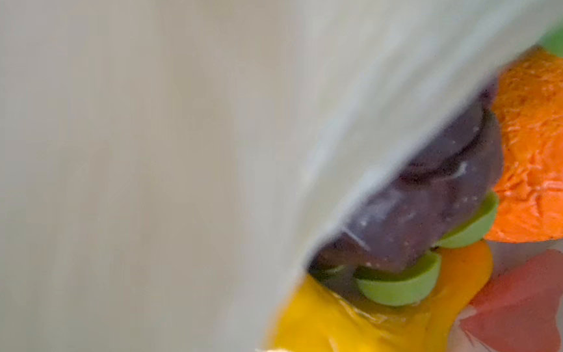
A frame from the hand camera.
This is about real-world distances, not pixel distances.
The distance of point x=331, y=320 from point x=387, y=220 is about 25 mm.
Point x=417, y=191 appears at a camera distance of 95 mm.
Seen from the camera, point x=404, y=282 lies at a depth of 111 mm.
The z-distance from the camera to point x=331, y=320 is 103 mm.
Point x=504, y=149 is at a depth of 129 mm.
